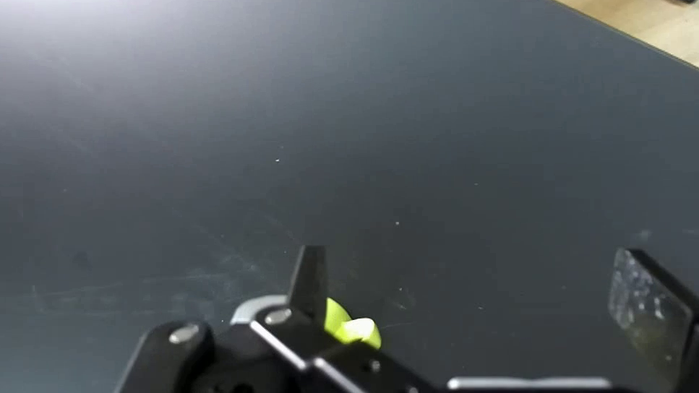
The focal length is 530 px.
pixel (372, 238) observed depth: 46.5 cm
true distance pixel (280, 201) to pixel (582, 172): 25.7 cm
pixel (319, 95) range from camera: 45.6 cm
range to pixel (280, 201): 48.5 cm
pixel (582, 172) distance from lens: 40.3 cm
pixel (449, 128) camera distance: 42.8 cm
